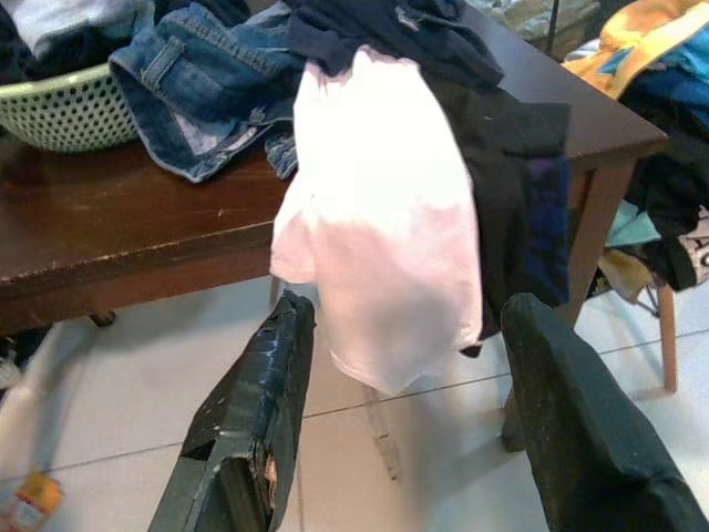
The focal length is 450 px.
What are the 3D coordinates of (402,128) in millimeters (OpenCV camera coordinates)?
(38, -115, 386)

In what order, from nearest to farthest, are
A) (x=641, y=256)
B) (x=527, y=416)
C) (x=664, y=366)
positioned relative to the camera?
(x=527, y=416), (x=641, y=256), (x=664, y=366)

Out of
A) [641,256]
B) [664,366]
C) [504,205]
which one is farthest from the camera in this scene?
[664,366]

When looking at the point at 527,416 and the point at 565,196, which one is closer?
the point at 527,416

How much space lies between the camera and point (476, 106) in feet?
1.332

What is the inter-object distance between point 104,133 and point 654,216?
68.1cm

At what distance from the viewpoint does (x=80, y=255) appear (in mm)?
409

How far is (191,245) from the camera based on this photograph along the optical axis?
0.406 metres

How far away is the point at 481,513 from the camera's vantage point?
769 mm

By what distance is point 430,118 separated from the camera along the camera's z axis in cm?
38.5

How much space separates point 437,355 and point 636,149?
264 mm

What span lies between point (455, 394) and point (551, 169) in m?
0.627

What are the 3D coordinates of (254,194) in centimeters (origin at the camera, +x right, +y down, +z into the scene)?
(-10.0, -6.4, 43.3)

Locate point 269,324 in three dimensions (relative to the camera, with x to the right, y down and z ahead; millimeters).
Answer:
(-17, 12, 89)

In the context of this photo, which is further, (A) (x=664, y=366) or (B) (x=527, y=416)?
(A) (x=664, y=366)

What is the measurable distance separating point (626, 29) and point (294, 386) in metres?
0.783

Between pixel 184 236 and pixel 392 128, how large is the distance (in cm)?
20.9

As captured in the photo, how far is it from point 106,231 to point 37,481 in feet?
2.625

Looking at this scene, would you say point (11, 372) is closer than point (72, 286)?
No

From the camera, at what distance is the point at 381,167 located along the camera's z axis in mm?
377

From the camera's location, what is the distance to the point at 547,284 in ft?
1.464

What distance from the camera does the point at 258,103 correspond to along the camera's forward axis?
45.9cm

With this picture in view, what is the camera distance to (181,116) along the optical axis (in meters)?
0.451
